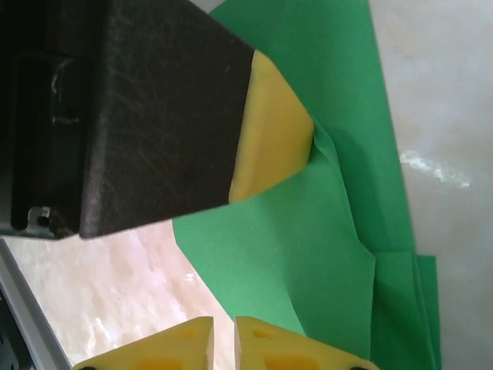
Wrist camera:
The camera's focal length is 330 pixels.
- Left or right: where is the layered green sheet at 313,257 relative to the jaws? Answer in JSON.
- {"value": "right"}
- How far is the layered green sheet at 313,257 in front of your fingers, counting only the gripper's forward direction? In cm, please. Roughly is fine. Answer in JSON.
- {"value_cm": 2}
